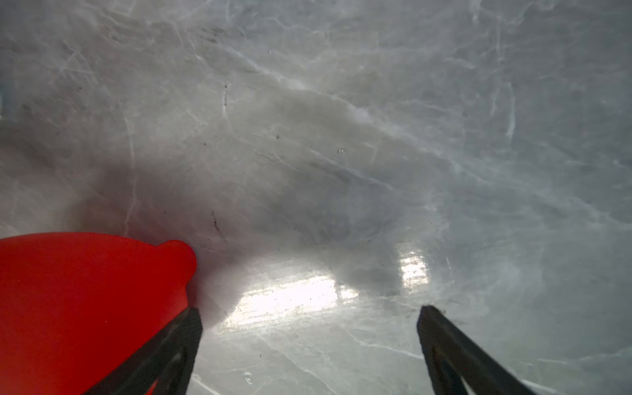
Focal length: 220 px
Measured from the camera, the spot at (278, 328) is 0.147 metres away.
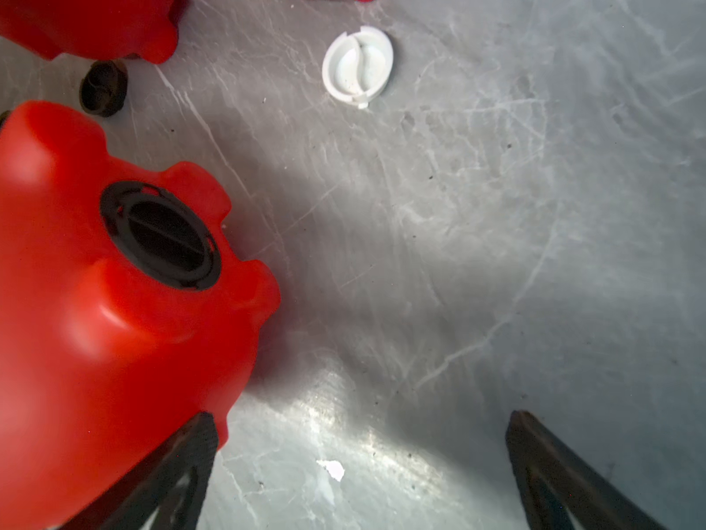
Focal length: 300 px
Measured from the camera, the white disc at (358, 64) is 0.147 metres away.
